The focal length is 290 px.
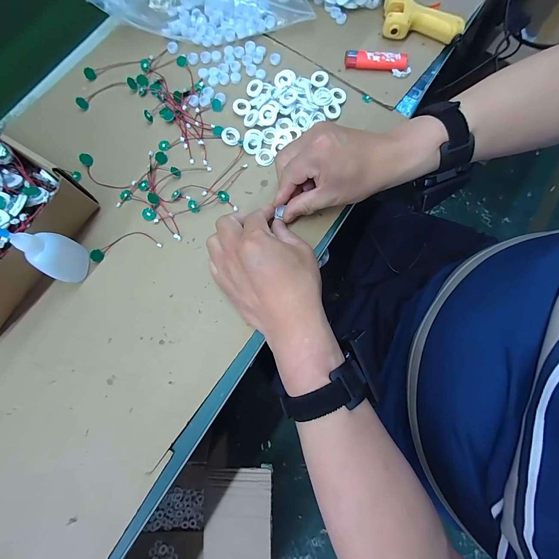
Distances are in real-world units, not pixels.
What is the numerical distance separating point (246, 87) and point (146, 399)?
0.399 metres

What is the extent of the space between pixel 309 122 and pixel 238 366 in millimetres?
310

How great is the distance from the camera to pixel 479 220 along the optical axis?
1.124m

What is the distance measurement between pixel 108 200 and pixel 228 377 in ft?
0.840

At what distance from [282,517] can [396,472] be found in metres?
0.881

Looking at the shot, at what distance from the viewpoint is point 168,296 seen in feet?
1.059

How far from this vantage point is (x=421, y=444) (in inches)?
12.18

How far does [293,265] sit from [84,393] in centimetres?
25.5

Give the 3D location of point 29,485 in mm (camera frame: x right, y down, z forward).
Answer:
(-242, 199, 276)

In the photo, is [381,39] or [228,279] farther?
[381,39]

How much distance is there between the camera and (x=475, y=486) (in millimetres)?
255

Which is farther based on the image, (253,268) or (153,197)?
(153,197)

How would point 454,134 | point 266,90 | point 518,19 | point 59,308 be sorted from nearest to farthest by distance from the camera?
point 454,134 → point 59,308 → point 266,90 → point 518,19

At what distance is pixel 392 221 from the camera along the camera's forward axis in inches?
18.91

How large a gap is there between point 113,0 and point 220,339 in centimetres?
44.3

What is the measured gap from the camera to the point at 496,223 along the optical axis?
1.115m

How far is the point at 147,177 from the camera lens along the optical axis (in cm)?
35.2

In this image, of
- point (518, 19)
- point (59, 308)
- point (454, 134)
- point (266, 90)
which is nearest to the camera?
point (454, 134)

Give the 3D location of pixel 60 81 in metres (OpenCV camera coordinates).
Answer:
(-0.293, -0.265, 0.381)

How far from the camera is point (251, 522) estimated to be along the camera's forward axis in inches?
24.57

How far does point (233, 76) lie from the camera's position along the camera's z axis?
38.3cm

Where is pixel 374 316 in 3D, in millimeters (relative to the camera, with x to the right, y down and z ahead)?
(150, 59, 448)

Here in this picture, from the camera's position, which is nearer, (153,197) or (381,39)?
(153,197)
